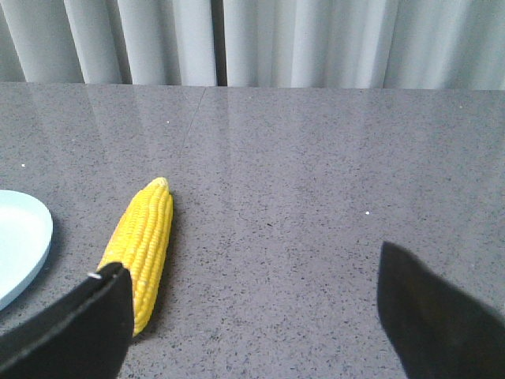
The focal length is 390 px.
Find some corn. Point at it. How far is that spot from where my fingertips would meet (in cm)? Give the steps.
Where the fingertips would meet: at (259, 287), depth ≈ 11.7 cm
Corn: at (137, 245), depth ≈ 31.7 cm
Forward = object depth - fingertip depth = 31.7 - 11.7 = 20.0 cm
Right of the fingertips ≈ -9.4 cm
Down from the fingertips ≈ 2.1 cm
Distance = √(forward² + right² + down²) = √(20.0² + (-9.4)² + 2.1²) = 22.2 cm
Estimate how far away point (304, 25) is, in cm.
63.3
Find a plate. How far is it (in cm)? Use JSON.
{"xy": [25, 217], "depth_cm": 39.6}
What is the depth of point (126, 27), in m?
0.661
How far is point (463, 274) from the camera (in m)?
0.347
